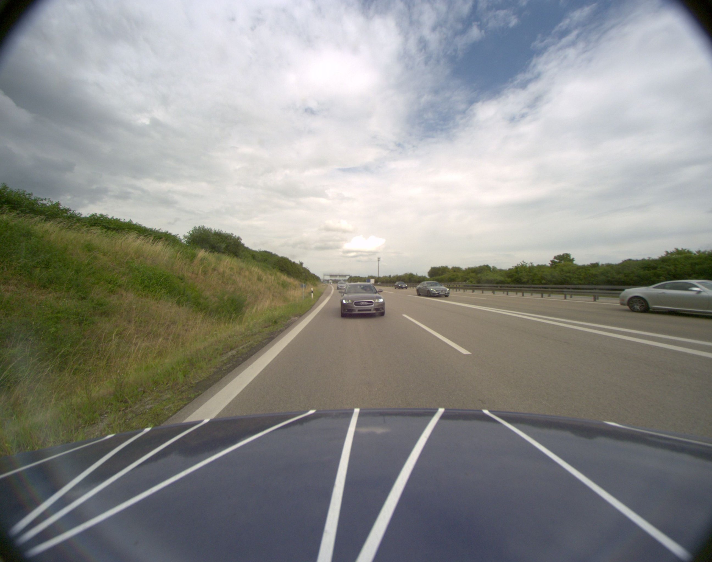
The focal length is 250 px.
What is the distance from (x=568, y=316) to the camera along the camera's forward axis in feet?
34.1

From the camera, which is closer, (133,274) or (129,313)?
(129,313)

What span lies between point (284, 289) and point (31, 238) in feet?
69.6

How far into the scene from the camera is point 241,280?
67.9ft

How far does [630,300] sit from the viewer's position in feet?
35.0

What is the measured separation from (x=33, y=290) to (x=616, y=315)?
19796 millimetres

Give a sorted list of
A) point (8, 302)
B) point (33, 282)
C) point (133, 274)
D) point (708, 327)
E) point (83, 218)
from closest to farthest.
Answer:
point (8, 302)
point (33, 282)
point (708, 327)
point (133, 274)
point (83, 218)

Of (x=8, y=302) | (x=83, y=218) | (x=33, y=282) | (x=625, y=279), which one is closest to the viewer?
(x=8, y=302)

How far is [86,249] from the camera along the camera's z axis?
403 inches

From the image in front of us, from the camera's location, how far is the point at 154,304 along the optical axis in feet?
32.2

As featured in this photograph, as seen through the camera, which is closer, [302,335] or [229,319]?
[302,335]

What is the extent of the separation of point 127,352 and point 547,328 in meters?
12.1

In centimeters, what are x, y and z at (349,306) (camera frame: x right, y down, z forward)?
(-30, 91, 1006)

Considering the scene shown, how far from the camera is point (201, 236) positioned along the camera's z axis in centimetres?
3945

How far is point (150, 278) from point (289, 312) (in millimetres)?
6009

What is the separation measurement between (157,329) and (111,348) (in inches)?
71.9

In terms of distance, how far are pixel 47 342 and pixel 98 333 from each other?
40.1 inches

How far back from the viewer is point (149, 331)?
25.9 feet

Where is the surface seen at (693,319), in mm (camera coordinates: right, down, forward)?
(12377, 1324, 9213)

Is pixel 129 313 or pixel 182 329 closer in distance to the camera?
pixel 129 313

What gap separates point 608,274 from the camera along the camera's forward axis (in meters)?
32.1

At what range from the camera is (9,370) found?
466cm

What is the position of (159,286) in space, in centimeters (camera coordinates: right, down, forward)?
(-858, 14, 1083)
